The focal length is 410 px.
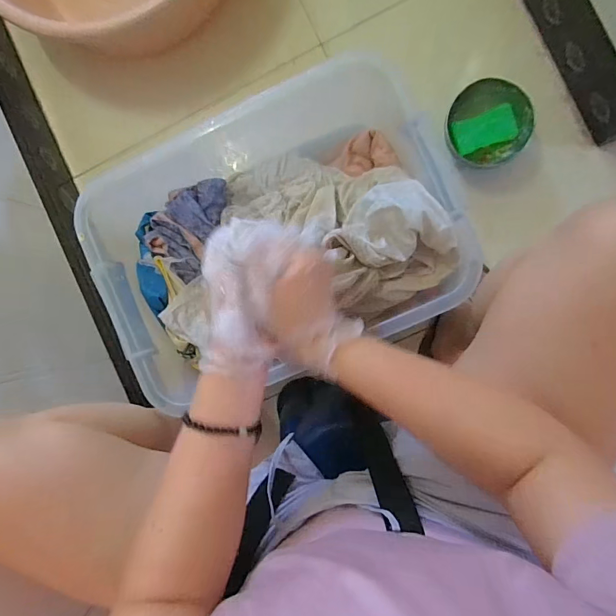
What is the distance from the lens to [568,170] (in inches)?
30.13

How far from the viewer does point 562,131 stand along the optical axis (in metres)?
0.763

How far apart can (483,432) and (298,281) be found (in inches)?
7.12

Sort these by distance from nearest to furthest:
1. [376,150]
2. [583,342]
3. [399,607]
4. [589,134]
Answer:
[399,607] < [583,342] < [376,150] < [589,134]

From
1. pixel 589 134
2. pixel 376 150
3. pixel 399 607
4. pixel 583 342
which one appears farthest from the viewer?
pixel 589 134

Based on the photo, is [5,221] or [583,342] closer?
[583,342]

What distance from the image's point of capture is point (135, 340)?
0.551 m

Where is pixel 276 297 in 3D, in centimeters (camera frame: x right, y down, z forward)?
(-2.5, -0.8, 32.8)

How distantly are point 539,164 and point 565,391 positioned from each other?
0.605 meters

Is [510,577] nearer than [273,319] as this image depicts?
Yes

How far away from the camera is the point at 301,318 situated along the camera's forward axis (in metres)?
0.333

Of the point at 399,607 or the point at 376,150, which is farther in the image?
the point at 376,150

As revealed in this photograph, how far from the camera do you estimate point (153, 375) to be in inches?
22.26

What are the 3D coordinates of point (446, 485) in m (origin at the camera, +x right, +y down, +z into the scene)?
(0.137, 0.176, 0.405)

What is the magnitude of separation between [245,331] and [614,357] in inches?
11.47

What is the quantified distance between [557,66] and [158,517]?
36.57 inches

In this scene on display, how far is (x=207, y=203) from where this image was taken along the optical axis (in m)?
0.654

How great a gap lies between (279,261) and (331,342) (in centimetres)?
7.8

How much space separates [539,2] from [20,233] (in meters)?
0.960

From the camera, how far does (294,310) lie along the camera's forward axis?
332 millimetres

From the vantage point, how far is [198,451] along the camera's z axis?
32.2 cm

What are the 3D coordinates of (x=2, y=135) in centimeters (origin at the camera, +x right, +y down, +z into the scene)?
(-51.9, -29.3, 69.5)

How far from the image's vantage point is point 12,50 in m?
0.867
